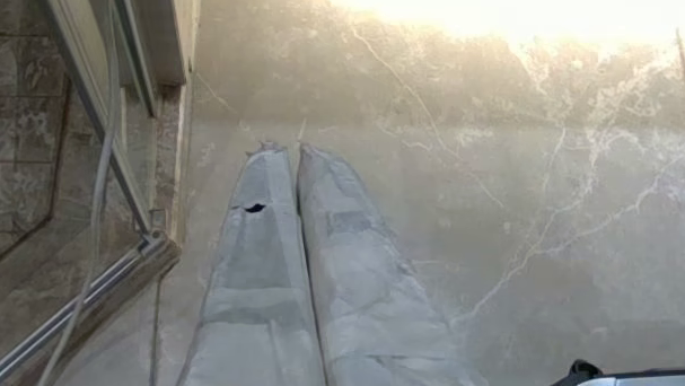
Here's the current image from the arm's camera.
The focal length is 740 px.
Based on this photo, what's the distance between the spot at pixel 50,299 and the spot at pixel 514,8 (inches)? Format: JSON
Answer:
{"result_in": 22.9}
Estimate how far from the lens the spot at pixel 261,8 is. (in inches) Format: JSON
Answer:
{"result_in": 31.6}
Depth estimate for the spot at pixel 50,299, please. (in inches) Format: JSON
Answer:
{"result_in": 25.3}
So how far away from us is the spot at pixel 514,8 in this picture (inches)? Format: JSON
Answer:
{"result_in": 33.4}
